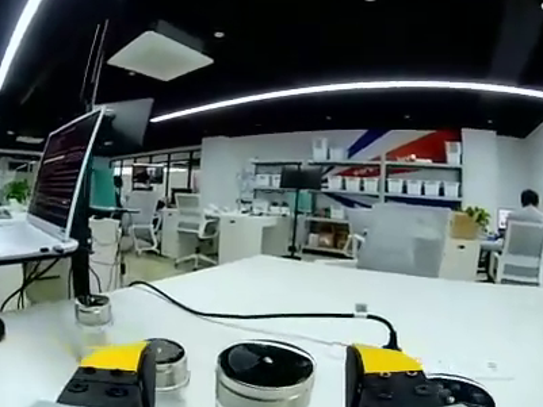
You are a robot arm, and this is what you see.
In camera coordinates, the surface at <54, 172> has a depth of 0.48 m.
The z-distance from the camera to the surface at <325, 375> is 0.31 m.
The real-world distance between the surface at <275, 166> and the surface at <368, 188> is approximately 1.68 m.
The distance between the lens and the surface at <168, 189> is 4.97 m.
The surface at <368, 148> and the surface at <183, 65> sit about 3.36 m from each other.
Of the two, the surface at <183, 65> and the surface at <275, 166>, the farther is the surface at <275, 166>.
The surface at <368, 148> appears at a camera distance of 4.80 m.
